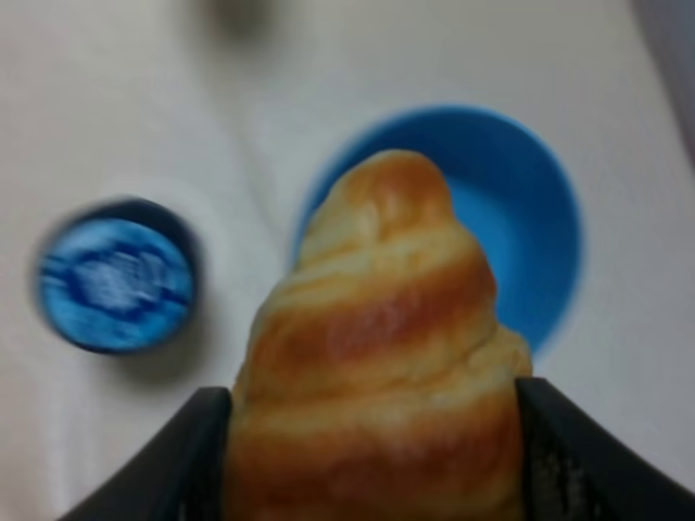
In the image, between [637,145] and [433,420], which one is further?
[637,145]

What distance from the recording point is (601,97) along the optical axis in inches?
12.59

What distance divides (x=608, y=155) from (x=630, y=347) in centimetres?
9.5

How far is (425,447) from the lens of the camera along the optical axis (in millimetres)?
93

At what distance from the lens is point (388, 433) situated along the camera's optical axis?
0.305ft

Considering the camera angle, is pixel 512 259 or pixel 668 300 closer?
pixel 512 259

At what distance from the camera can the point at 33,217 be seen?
27.1 cm

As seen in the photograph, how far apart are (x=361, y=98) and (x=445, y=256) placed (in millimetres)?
200

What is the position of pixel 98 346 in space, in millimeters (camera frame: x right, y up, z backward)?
(-76, -26, -201)

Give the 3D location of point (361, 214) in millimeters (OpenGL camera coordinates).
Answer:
(2, 8, -112)

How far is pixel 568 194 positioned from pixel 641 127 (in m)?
0.09

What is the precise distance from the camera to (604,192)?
1.055ft

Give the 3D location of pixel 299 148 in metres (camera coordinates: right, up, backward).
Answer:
(-0.022, 0.049, -0.290)

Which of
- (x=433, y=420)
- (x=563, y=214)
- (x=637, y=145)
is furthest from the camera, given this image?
(x=637, y=145)

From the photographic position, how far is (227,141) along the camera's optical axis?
0.28 meters

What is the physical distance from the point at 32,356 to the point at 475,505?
0.23 m

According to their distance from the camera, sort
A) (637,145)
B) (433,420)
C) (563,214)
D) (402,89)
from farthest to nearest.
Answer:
1. (637,145)
2. (402,89)
3. (563,214)
4. (433,420)

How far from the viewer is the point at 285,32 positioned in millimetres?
287

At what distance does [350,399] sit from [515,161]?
20.6 centimetres

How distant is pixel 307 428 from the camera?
9.5cm

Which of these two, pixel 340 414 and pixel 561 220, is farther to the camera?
pixel 561 220

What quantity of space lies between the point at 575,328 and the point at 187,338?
182mm

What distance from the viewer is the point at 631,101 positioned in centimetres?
32.3
